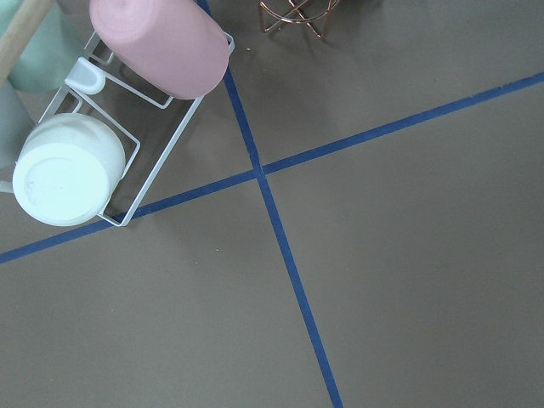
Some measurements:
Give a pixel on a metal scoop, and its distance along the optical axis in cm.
No metal scoop in view, so I can't say.
Can you estimate how far the point at column 28, row 302 is from the cup rack at pixel column 131, row 135?
20.5 centimetres
